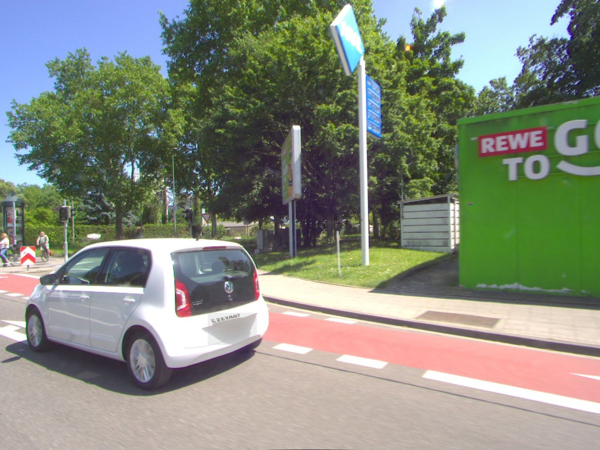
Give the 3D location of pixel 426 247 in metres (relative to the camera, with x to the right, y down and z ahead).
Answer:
(5.56, 0.95, 16.05)

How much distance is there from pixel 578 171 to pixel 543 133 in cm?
97

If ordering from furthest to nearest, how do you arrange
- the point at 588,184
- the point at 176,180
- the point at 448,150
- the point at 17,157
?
the point at 176,180 → the point at 17,157 → the point at 448,150 → the point at 588,184

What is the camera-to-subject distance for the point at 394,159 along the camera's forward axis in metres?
16.1

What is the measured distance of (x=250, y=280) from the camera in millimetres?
4101

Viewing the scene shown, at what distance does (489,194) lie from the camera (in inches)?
318

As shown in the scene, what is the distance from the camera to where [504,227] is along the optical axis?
26.0 ft

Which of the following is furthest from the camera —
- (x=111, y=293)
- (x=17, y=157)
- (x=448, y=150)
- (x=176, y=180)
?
(x=176, y=180)

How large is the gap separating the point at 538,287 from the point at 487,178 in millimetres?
2453

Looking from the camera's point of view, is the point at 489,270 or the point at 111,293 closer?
the point at 111,293

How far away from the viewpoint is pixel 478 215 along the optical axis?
8.21 meters

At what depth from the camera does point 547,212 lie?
24.6 feet

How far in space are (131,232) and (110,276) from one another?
57050 mm

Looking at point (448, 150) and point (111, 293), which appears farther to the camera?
point (448, 150)

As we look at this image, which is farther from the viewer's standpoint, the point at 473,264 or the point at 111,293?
the point at 473,264

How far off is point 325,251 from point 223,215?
343 inches

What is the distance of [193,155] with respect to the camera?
46.6 m

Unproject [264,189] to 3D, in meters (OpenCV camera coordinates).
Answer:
(-2.11, -2.03, 22.39)

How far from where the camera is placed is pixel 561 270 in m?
7.34

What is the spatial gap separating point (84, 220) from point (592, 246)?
2262 inches

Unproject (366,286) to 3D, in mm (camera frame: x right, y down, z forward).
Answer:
(1697, 1509, 9336)

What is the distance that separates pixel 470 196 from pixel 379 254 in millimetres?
6462

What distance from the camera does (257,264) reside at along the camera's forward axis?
15.0 feet
